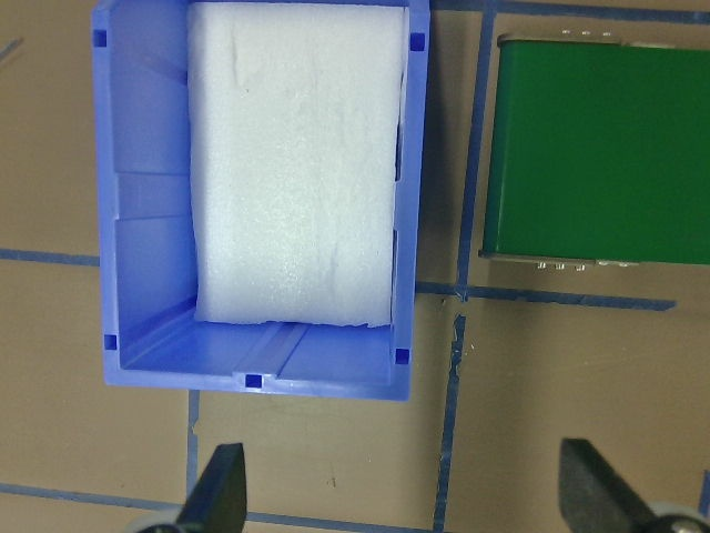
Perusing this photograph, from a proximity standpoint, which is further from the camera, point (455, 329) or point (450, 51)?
point (455, 329)

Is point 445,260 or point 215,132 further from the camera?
point 445,260

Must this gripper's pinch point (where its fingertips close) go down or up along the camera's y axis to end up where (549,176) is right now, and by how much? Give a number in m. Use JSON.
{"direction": "up", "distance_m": 0.123}

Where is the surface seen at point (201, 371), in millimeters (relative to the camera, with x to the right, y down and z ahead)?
(-104, 68, 341)

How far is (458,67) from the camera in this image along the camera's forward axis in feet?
1.400

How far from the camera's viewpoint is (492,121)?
1.414 feet

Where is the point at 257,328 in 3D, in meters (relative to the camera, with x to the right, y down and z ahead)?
(-0.083, 0.050, 0.429)

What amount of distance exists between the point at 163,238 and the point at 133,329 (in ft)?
0.243

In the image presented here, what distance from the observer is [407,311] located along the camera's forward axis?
1.054ft

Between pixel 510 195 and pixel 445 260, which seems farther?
pixel 445 260

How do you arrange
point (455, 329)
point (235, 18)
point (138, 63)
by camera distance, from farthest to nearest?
point (455, 329)
point (235, 18)
point (138, 63)

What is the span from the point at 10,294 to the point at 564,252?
0.488m

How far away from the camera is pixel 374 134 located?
40.8 centimetres

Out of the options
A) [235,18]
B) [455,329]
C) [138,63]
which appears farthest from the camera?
[455,329]

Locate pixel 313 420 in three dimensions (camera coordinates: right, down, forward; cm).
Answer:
(-4.2, 14.1, 48.0)

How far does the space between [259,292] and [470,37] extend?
274mm

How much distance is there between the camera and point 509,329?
456 millimetres

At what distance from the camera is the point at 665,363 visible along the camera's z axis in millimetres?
453

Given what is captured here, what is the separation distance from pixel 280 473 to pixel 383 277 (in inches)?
8.70

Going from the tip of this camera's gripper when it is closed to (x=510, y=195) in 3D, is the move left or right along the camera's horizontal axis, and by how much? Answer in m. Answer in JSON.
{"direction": "right", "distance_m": 0.097}

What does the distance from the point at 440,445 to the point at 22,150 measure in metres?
0.464

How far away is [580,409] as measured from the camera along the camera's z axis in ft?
1.519

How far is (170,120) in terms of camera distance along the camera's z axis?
1.283 ft

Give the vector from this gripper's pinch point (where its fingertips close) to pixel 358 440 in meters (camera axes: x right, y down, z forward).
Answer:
(-0.012, 0.103, 0.319)

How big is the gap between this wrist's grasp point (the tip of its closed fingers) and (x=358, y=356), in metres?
0.215

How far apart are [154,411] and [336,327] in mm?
201

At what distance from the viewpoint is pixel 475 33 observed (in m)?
0.422
